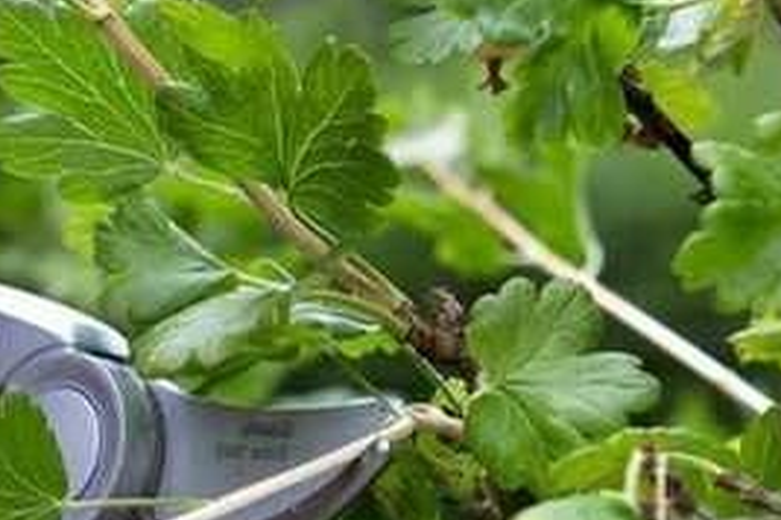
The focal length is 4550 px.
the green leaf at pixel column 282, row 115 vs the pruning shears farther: pruning shears
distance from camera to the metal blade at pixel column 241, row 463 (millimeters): 967
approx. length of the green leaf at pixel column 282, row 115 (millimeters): 55
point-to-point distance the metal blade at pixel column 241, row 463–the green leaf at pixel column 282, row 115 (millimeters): 130
